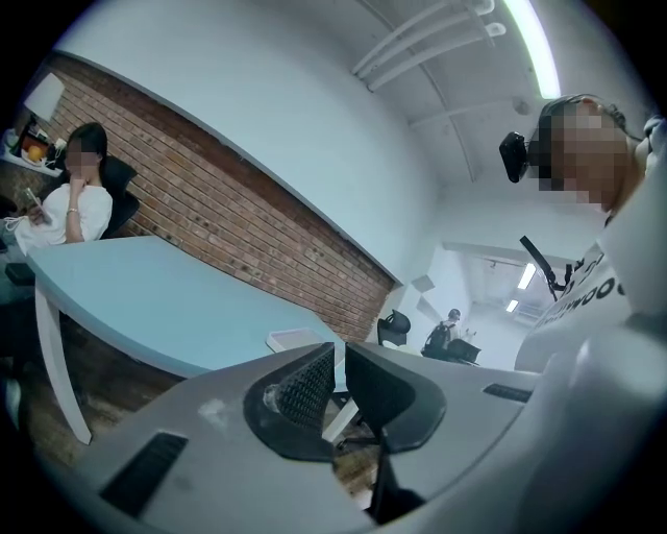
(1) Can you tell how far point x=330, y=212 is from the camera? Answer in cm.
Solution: 108.5cm
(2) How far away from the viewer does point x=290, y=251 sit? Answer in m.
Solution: 1.116m
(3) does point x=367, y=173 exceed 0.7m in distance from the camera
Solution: yes
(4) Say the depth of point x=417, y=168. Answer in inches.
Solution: 62.6in
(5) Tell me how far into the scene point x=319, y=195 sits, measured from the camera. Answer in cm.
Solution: 101.2cm
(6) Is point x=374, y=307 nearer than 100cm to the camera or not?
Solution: no
